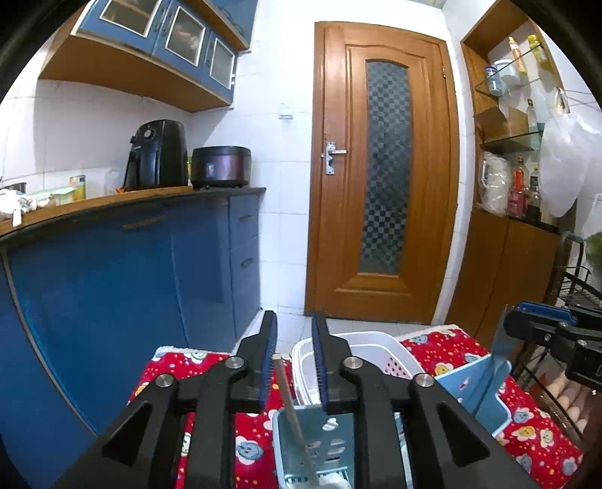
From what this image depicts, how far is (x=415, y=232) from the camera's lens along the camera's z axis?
1.194 m

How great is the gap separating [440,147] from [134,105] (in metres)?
1.624

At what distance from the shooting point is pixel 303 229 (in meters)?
1.323

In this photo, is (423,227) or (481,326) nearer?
(481,326)

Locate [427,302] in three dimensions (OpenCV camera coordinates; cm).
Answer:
(83.2, 28.8, 129.3)

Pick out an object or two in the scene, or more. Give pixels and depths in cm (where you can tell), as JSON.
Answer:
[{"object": "caddy", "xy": [330, 435], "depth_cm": 12.4}, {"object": "chopstick", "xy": [293, 418]}]

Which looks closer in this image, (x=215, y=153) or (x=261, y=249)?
(x=215, y=153)

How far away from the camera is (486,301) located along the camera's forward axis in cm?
77.9

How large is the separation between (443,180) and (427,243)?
0.382 meters

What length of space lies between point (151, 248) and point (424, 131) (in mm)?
1380

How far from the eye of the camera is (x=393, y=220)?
1.205m

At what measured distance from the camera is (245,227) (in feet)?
3.741

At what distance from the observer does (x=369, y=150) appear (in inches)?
43.75

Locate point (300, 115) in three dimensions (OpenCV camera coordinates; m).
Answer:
(0.023, -0.793, 1.126)

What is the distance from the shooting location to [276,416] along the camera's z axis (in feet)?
0.343

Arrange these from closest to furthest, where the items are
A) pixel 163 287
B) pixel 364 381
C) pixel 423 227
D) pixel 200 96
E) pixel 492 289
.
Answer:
pixel 364 381, pixel 163 287, pixel 492 289, pixel 200 96, pixel 423 227

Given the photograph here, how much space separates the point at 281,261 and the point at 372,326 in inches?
27.59

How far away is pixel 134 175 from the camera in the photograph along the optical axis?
66.5 centimetres
